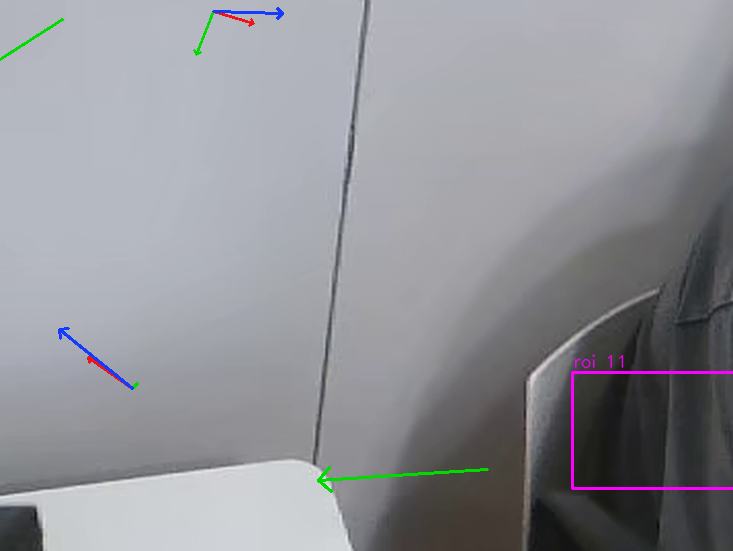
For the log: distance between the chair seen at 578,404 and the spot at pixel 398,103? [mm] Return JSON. {"result_mm": 212}
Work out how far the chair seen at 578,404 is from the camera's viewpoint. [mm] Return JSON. {"result_mm": 623}
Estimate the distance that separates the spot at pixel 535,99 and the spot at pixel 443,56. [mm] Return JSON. {"result_mm": 81}
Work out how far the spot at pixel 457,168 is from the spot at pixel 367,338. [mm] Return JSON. {"result_mm": 151}
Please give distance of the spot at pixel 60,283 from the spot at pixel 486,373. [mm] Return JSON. {"result_mm": 365}
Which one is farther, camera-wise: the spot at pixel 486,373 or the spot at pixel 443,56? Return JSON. {"result": "spot at pixel 486,373"}
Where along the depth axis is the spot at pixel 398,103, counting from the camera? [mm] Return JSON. {"result_mm": 643}
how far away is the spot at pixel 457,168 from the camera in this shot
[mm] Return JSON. {"result_mm": 695}
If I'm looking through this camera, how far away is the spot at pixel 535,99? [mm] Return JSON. {"result_mm": 683}
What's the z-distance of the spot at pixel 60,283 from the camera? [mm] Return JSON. {"result_mm": 635}
